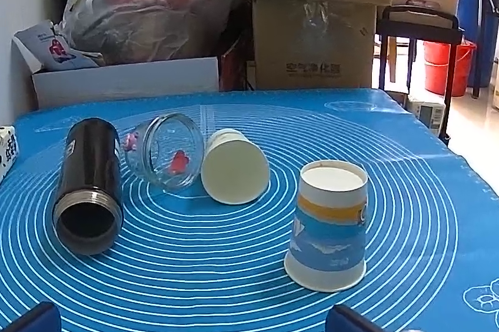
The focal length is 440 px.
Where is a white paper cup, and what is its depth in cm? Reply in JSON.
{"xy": [329, 224], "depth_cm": 30.9}
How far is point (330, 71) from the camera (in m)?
0.815
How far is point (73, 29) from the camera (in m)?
0.819
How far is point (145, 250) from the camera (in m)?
0.398
